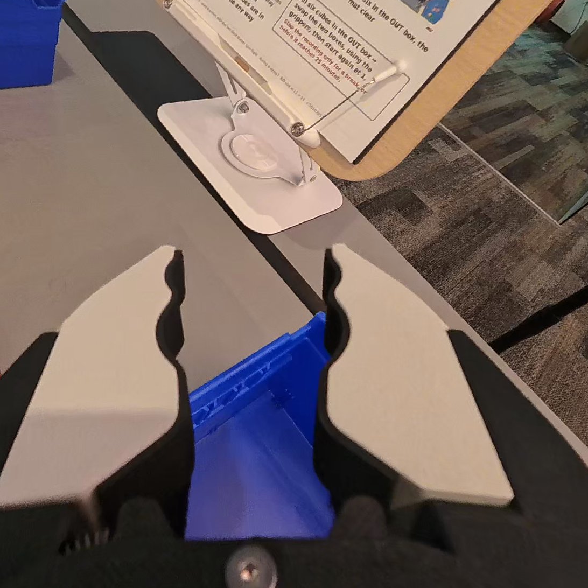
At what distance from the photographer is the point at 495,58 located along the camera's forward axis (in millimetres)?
310

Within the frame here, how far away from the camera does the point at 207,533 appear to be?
11.63 inches

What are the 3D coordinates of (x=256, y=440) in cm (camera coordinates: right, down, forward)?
(-3.2, 11.3, 34.4)

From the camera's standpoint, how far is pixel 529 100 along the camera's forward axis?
3.684 m

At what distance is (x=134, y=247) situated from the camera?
39.3cm

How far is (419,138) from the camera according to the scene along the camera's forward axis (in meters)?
0.341

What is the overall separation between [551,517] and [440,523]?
0.015 m

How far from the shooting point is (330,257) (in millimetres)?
122

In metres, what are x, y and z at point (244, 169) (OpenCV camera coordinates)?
(-0.062, -0.151, 0.510)

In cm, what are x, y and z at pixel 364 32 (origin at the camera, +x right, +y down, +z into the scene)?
(5.3, -20.7, 33.7)

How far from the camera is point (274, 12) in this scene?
364mm

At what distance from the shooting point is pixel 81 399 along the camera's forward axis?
0.075 metres

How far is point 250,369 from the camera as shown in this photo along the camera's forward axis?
0.271m
